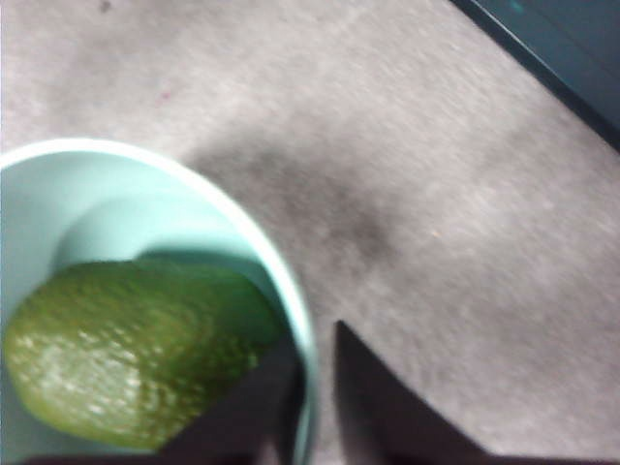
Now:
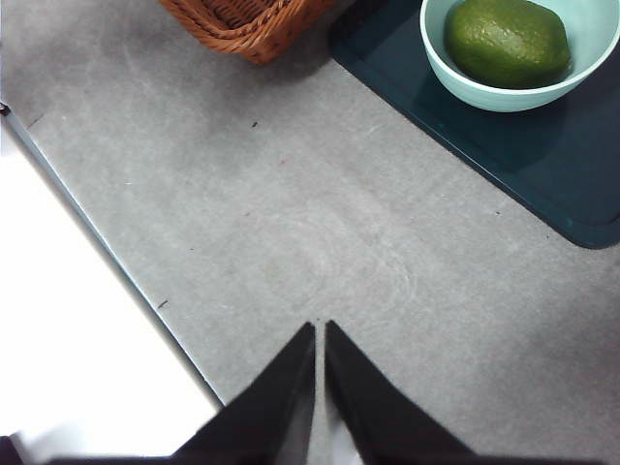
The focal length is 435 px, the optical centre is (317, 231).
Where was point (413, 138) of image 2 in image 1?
[447, 40]
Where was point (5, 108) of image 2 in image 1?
out of view
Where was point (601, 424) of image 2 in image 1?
out of view
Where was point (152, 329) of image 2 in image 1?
out of view
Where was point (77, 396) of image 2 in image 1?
out of view
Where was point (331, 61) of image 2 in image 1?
out of view
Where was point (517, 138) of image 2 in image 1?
out of view
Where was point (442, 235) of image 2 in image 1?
[498, 280]
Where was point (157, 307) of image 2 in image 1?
out of view
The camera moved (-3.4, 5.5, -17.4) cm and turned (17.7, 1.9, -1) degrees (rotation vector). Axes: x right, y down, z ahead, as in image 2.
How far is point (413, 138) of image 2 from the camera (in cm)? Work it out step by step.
Same point in image 1: (447, 40)
Lens distortion: small
Without the rotation = (447, 40) rotated by (-17.7, -1.9, 1) degrees = (424, 188)
Disparity in y = 188 - 138 = 50 px
Pixels from centre = 188 - 231 = -43 px
Depth = (focal length * move down - pixels from centre * move ahead) / disparity = (435 * 5.5 - (-43) * (-17.4)) / 50 = (2392.5 - 748.2) / 50 = 1644.3 / 50 = 32.9 cm
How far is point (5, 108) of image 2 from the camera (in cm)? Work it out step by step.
Same point in image 1: out of view, so can't triangulate
Depth ≈ 40.9 cm
